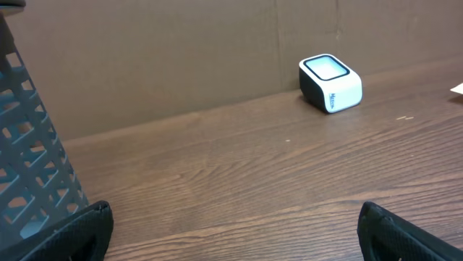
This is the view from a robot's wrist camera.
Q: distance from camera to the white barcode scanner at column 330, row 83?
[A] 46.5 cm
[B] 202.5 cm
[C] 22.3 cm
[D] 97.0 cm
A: [A] 46.5 cm
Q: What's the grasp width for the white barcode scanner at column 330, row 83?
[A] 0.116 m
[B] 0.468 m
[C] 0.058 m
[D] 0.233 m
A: [A] 0.116 m
